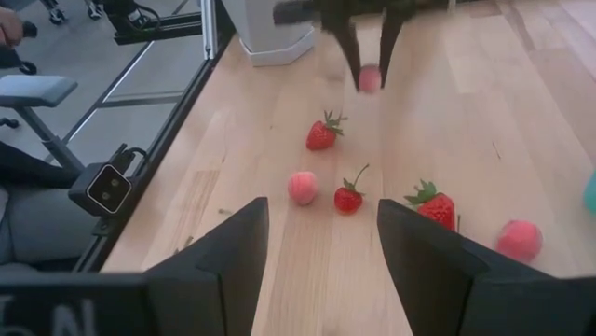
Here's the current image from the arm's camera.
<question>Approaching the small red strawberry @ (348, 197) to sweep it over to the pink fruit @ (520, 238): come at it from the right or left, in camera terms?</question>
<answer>left</answer>
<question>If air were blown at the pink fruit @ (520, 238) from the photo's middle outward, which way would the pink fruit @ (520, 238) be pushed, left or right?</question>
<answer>right</answer>
